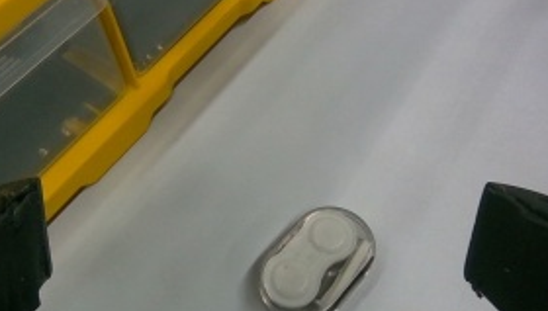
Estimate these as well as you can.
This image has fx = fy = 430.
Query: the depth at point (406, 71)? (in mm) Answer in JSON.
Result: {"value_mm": 298}
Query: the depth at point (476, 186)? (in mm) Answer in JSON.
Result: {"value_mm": 253}
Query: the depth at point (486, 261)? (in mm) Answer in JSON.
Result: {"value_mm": 88}
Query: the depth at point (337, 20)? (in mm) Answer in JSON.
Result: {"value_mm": 324}
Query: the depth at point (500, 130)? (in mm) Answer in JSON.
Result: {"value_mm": 274}
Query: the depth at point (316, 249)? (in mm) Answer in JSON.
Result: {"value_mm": 210}
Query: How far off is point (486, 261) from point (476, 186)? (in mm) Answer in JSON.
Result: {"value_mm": 180}
